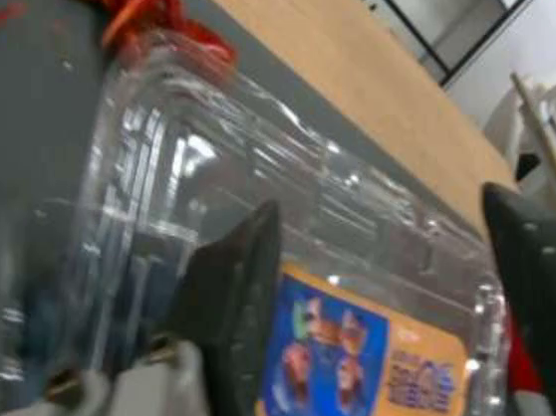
[request] Between the point at <14, 256> and the point at <435, 114>, which is at greater depth?
[reply] point at <435, 114>
[request] Give the depth of the point at <16, 329> relative to the camera. Report lengths in centimeters. Just the number.
[reply] 15.8
[request] Please tell me the depth of the point at <281, 33> as seen from the camera. Report lengths in centimeters. Just the number.
[reply] 38.9
[request] At what distance from the camera does the point at <459, 195> appear, in centimeters? Just the number.
[reply] 53.6
[request] The point at <541, 61> — depth, in centimeters? Just the number.
[reply] 282.3
[request] Guess how far the point at <247, 29> is from the lens. Report lengths in centimeters. Just the number.
[reply] 35.2
